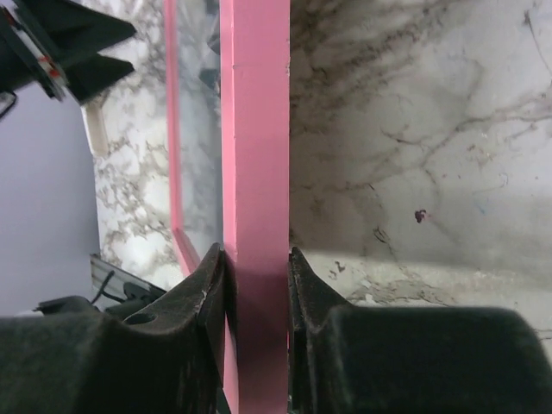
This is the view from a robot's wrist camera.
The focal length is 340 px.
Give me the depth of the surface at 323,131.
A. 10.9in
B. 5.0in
A
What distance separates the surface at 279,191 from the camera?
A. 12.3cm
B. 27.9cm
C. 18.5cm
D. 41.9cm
A
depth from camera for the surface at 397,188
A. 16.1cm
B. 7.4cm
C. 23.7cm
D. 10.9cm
C
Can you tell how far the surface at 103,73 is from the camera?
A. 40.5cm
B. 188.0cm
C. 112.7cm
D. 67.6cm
A
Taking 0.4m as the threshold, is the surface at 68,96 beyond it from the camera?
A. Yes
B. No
A
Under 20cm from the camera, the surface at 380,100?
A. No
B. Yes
A
